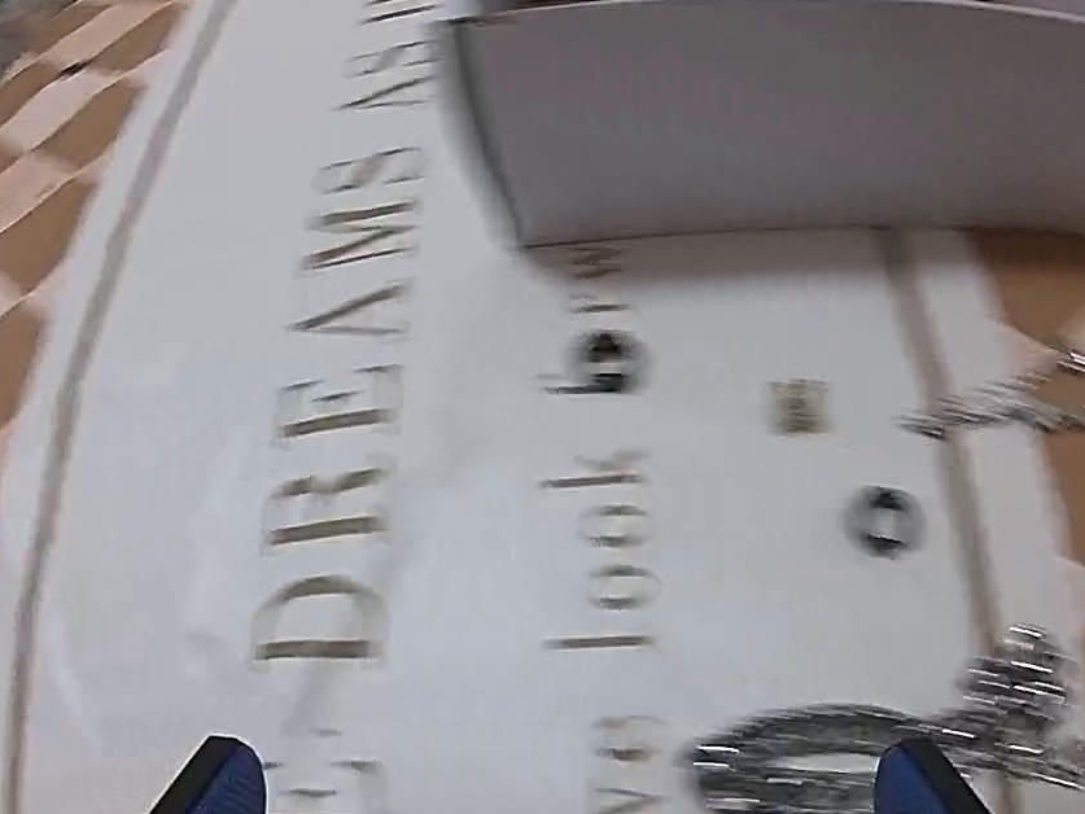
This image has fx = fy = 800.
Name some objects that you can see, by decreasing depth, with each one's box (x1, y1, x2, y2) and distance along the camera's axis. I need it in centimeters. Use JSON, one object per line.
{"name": "black ring", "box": [573, 331, 643, 393], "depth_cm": 17.9}
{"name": "small gold square", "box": [771, 380, 828, 436], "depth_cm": 16.9}
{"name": "black ring", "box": [849, 486, 923, 557], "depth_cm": 15.7}

